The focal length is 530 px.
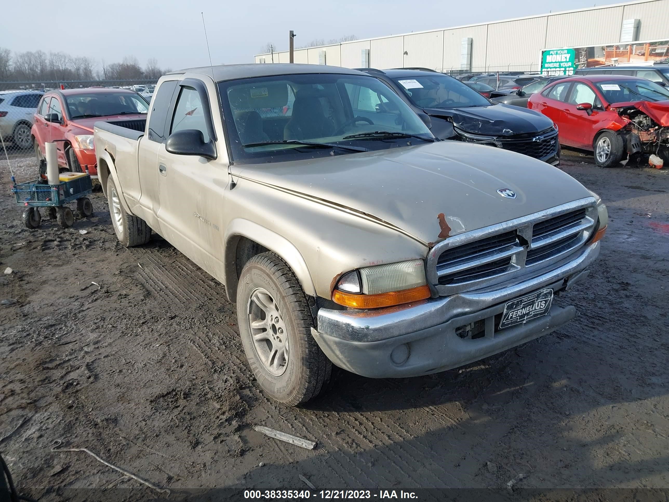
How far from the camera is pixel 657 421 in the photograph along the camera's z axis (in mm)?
2838

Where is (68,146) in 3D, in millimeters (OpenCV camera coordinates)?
(-4590, -1806, 9141)

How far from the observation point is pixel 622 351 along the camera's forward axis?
355cm

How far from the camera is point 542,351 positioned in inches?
142

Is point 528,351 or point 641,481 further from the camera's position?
point 528,351

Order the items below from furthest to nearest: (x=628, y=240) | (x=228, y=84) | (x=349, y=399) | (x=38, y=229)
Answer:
(x=38, y=229) > (x=628, y=240) > (x=228, y=84) > (x=349, y=399)

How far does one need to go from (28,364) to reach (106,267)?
211 centimetres

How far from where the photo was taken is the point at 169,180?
167 inches

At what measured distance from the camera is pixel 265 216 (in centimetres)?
294

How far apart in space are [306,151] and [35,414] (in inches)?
90.8

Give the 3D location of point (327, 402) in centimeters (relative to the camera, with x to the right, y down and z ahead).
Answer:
(-4, 90, 315)

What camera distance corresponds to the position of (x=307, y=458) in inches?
106

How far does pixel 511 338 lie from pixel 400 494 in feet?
3.24

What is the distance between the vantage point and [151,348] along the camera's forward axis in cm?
390

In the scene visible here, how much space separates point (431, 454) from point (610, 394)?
3.96ft

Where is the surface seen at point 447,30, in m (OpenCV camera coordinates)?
(10.60, -20.70, 49.81)

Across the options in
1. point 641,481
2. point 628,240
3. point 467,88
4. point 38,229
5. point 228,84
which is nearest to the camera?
point 641,481

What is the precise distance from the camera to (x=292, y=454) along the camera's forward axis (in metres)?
2.73

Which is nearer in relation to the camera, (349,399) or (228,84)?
(349,399)

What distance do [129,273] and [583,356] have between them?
14.0 feet

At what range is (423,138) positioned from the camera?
405cm

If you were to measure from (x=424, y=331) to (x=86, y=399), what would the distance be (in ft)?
7.08
